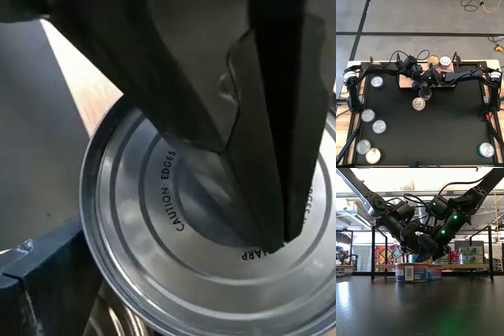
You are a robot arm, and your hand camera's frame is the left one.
| measured fingertip distance to the silver-lidded tin at (235, 220) | 3.5 centimeters. |
